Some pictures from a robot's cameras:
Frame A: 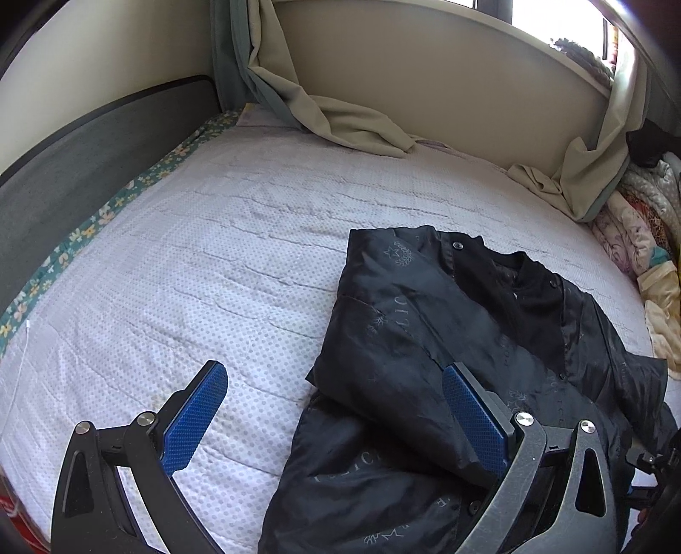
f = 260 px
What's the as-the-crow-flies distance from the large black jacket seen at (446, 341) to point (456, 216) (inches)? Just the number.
12.6
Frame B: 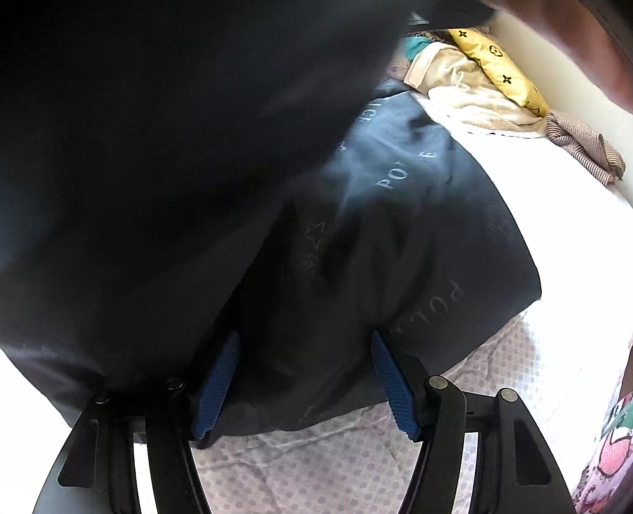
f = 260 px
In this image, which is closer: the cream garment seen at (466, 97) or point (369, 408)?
point (369, 408)
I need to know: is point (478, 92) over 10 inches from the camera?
yes
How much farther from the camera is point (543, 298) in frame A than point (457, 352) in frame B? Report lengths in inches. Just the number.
7.2
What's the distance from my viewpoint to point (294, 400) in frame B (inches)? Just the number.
4.0
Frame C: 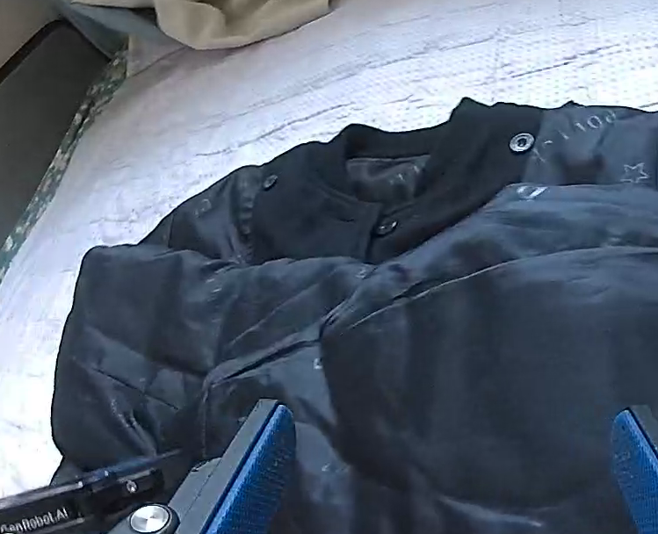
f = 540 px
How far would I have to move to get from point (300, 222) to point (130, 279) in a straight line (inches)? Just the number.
5.4
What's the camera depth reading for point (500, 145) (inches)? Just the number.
12.5
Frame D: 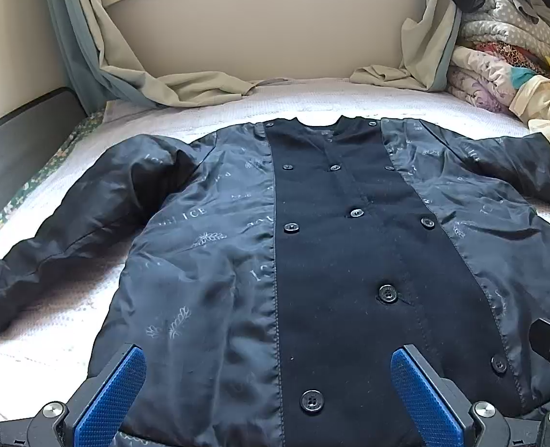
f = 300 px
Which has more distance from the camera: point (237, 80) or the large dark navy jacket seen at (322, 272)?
point (237, 80)
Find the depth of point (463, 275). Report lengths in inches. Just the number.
8.3
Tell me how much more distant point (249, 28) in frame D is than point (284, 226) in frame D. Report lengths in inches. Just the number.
23.9
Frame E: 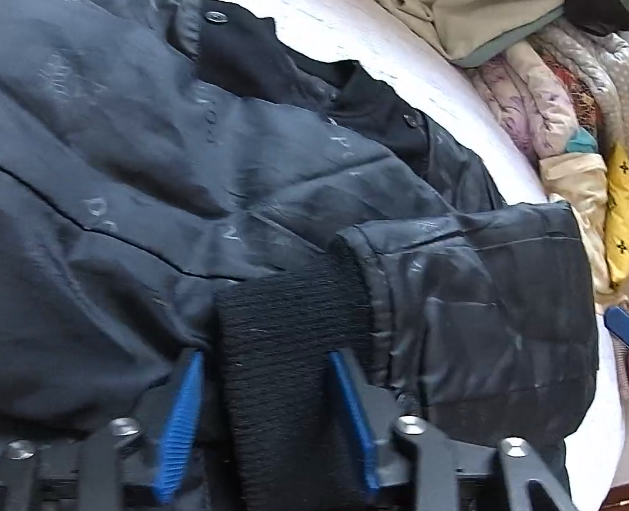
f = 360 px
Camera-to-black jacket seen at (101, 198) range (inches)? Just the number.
4.2
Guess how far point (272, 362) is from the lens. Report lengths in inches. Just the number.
4.4
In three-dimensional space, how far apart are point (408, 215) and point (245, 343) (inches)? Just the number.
4.7
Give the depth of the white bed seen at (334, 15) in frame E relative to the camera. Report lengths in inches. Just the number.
16.4
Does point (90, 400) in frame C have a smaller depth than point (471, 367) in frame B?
no
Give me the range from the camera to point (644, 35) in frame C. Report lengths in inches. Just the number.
13.3
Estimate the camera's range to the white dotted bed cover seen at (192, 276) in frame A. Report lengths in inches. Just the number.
12.1
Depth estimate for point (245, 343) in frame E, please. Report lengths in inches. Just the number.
4.4
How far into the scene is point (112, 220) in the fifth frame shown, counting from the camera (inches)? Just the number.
4.3
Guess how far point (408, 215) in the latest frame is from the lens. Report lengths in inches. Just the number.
7.5
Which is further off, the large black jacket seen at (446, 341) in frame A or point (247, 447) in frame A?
large black jacket seen at (446, 341) in frame A
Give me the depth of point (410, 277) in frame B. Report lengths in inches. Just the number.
4.5
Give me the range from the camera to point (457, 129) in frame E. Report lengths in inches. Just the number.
17.5
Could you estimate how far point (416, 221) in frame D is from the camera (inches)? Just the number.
11.2
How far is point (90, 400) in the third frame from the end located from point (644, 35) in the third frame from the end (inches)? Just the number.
19.5
